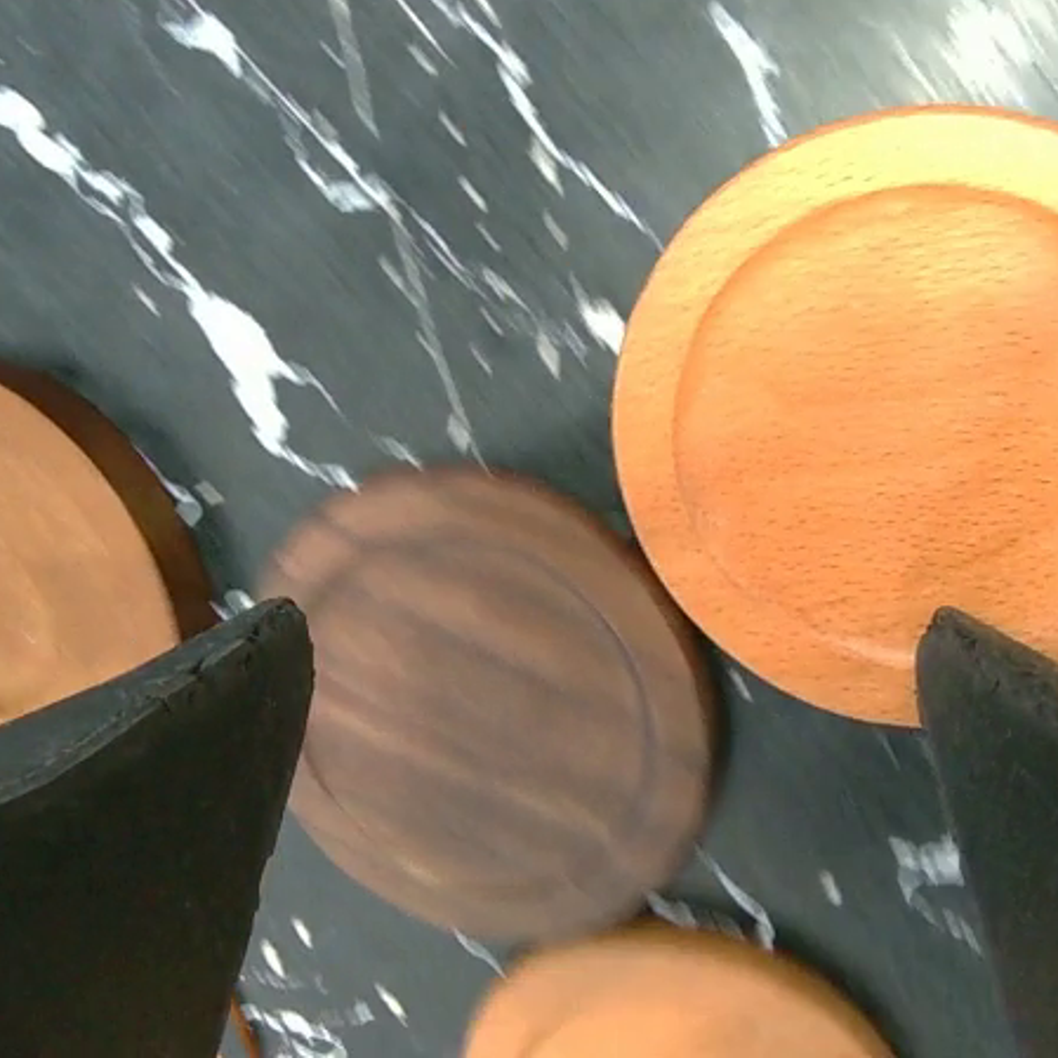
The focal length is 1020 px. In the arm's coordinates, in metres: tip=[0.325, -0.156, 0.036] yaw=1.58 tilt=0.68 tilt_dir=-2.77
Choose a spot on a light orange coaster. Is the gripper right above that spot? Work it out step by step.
Light orange coaster: at (936, 411)
Going straight down, the gripper lands at: (641, 587)
Gap right in the picture ≈ 0.043 m
Gap up in the picture ≈ 0.032 m
Picture right, in the arm's axes = (cos(yaw), sin(yaw)) = (cos(1.58), sin(1.58)) = (-0.009, 1.000)
Picture up, in the arm's axes = (-sin(yaw), cos(yaw)) = (-1.000, -0.009)
Move = gap right · picture right + gap up · picture up = 0.043 · (-0.009, 1.000) + 0.032 · (-1.000, -0.009) = (-0.032, 0.043) m
Target = tip + move = (0.325, -0.156) + (-0.032, 0.043) = (0.293, -0.113) m
Distance to move = √((-0.032)² + 0.043²) = 0.054 m
Lined up (within 0.02 m)? 0.054 ≥ 0.02, so no
